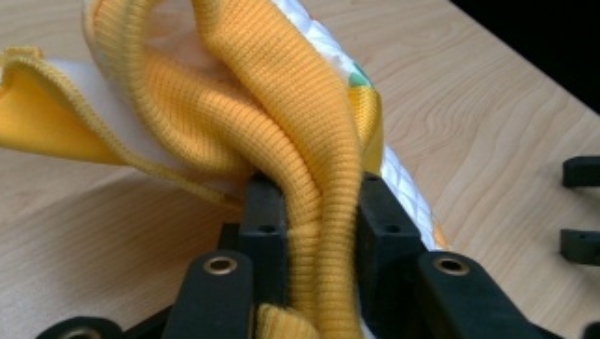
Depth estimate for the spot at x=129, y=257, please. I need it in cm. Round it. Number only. 18
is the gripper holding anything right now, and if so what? Yes, it's pinching a bunched-up piece of yellow ribbed fabric between its jaws.
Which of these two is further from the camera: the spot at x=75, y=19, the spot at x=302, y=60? spot at x=75, y=19
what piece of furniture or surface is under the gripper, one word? table
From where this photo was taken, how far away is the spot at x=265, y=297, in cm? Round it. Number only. 8
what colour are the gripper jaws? black
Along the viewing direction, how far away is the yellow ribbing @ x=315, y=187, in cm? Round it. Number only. 10
